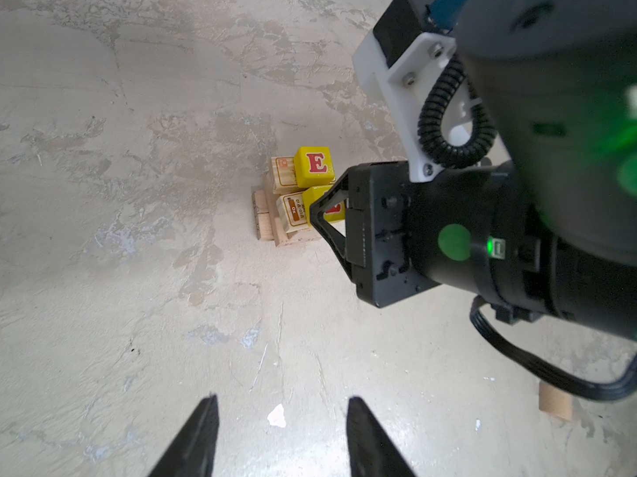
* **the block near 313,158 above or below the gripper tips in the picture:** above
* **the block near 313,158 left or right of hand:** right
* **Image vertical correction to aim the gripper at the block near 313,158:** up
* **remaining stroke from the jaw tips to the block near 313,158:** 7 inches
